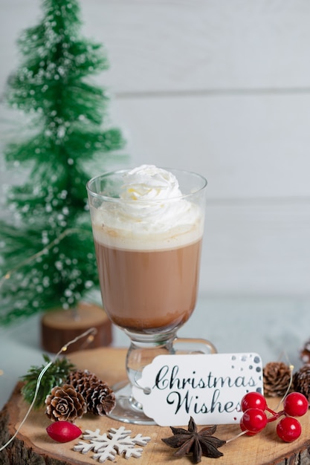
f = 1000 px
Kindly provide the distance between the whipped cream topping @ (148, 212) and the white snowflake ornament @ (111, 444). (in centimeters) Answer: 13.0
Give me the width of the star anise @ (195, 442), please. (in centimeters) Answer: 3.3
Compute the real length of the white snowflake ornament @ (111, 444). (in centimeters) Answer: 4.0
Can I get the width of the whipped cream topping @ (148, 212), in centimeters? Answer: 6.0
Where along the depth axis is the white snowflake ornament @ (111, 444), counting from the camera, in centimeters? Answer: 55.1
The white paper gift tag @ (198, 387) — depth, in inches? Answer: 22.6
